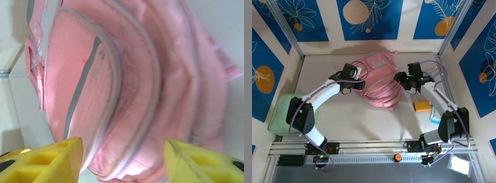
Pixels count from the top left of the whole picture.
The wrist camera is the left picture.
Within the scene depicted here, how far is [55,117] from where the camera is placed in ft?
0.804

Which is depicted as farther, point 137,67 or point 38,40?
point 38,40

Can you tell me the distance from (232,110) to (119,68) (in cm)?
15.6

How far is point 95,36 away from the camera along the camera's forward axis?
0.466ft

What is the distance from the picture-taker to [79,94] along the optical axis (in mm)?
171

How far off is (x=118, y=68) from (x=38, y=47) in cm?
16.9

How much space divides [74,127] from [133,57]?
0.113 meters

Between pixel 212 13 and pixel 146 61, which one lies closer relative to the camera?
pixel 146 61

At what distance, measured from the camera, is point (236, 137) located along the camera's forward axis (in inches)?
7.24

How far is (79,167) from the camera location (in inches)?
3.50

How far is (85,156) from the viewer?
0.575 ft

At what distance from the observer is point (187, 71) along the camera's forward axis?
141 mm

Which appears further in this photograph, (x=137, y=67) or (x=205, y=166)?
(x=137, y=67)

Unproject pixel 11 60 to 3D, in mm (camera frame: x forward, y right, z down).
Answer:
(670, -493, -136)

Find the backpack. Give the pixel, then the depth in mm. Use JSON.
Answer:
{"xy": [114, 87], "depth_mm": 136}

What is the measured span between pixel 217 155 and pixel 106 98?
9.4cm

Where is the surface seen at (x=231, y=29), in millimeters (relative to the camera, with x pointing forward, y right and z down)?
(179, 133, -74)

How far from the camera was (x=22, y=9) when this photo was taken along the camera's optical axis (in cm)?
44.6
